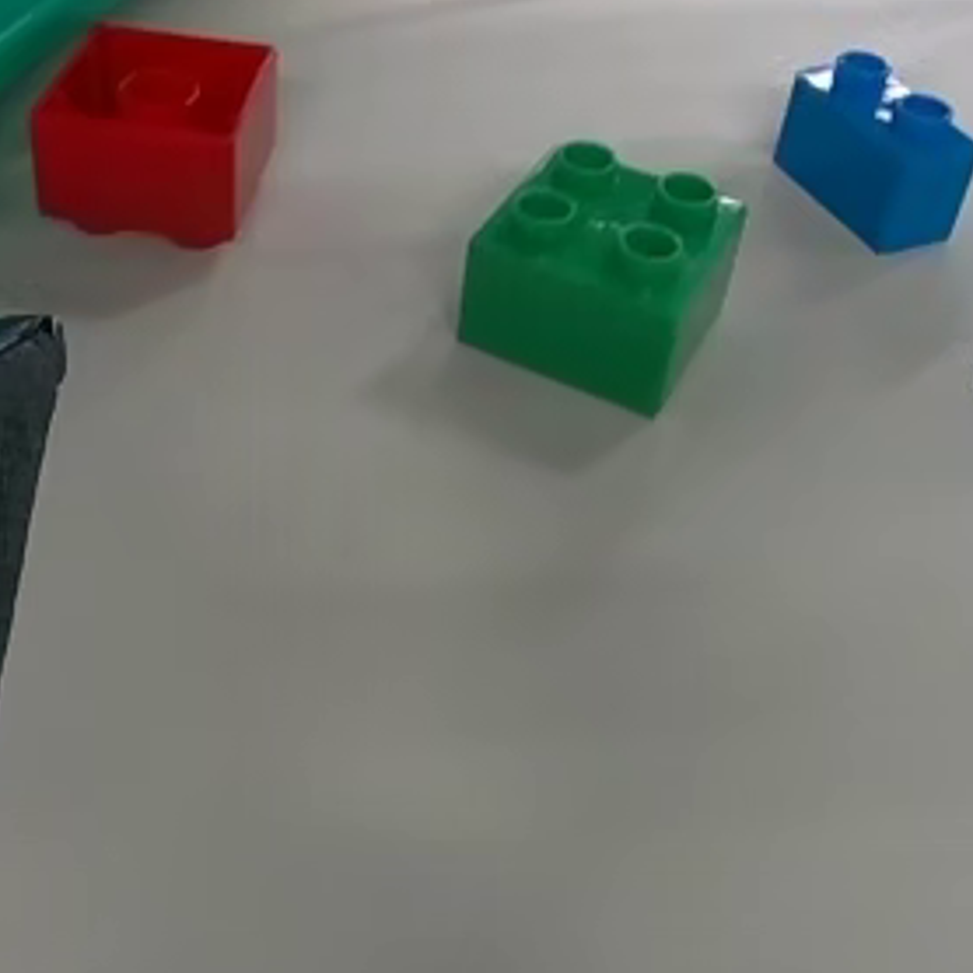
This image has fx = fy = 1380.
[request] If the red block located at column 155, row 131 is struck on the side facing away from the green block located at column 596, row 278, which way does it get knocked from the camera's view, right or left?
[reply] right
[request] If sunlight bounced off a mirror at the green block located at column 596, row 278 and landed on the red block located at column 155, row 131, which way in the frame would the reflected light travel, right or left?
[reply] left
